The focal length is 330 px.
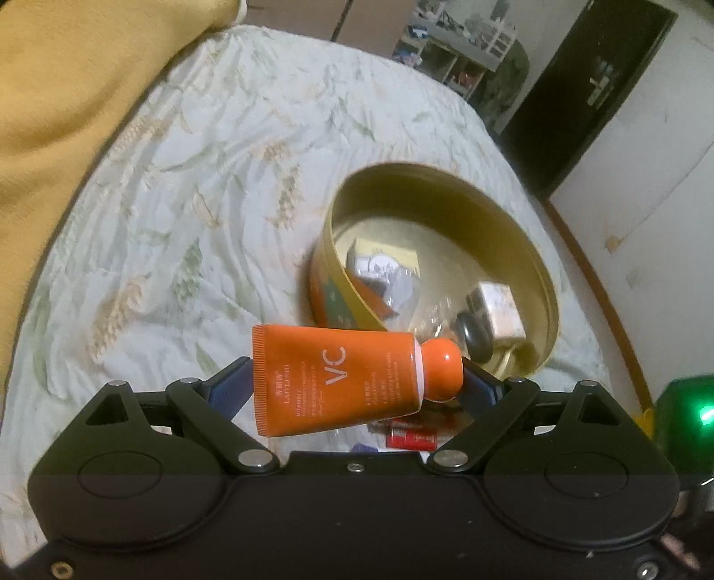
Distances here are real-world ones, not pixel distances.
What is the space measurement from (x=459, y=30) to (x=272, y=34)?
204.6 cm

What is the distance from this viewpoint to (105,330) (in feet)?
0.673

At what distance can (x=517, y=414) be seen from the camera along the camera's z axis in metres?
0.074

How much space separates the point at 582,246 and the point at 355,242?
2199mm

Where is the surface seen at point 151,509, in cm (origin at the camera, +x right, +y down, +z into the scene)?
(-3.5, 3.9, 3.8)

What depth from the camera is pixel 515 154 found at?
2.485 meters

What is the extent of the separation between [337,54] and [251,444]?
0.870 m

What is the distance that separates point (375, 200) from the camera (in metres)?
0.397

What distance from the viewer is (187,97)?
39.5 cm

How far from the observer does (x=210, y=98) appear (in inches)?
16.55

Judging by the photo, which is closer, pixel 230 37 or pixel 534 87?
pixel 230 37

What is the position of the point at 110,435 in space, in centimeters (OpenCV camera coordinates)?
(-5.6, 3.5, 5.4)

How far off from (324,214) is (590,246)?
2.175 meters

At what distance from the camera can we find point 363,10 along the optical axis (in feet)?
4.932

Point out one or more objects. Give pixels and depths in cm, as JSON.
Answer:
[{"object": "orange VC tube", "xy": [338, 379], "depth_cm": 13.1}]

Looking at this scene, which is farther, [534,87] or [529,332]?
[534,87]

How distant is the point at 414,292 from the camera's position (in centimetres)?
28.8

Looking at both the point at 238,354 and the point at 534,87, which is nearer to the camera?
the point at 238,354
